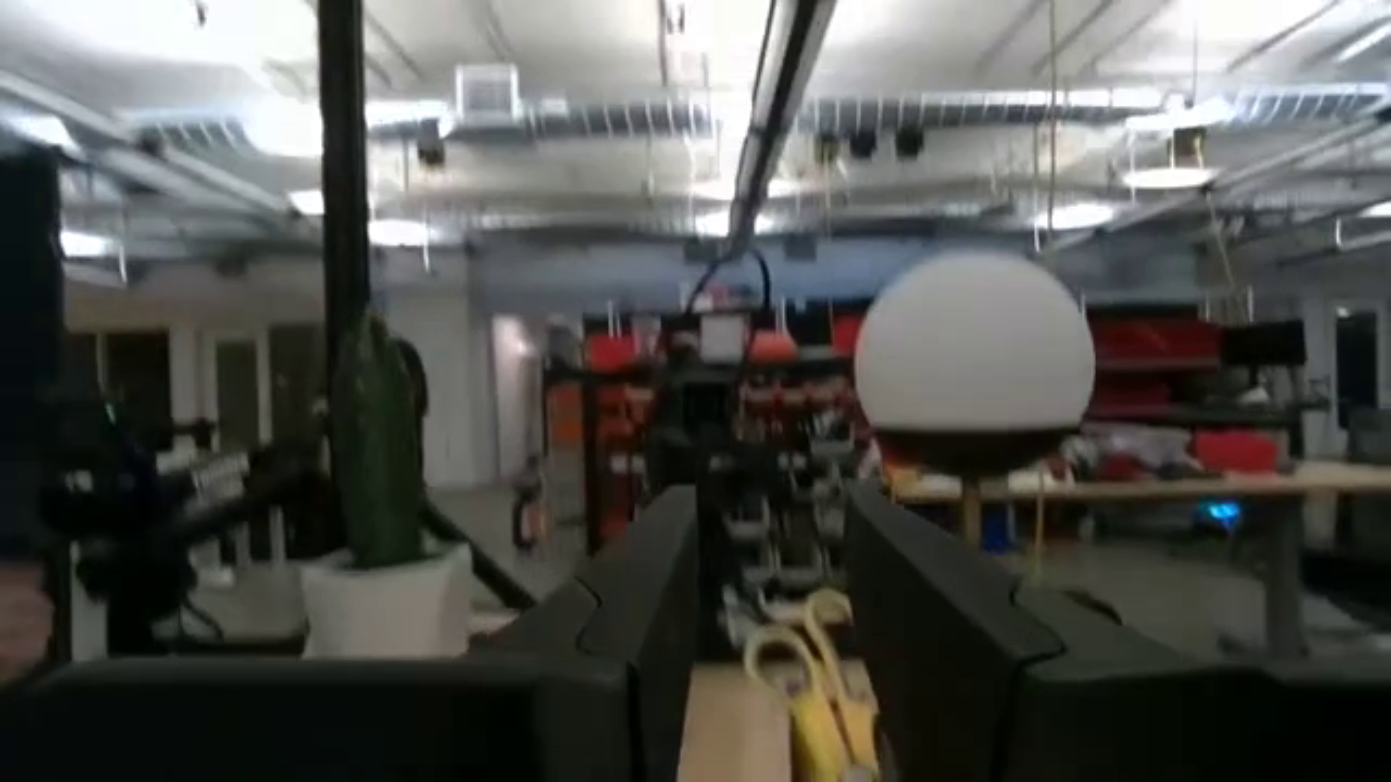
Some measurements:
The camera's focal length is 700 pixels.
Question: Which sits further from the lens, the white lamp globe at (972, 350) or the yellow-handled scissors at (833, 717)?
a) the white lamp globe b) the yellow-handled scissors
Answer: a

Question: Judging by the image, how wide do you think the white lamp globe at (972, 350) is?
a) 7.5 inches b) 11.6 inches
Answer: a

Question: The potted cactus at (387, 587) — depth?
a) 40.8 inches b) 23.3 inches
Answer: b

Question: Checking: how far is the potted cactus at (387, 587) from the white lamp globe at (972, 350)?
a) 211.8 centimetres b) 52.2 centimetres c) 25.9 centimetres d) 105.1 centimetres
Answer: b

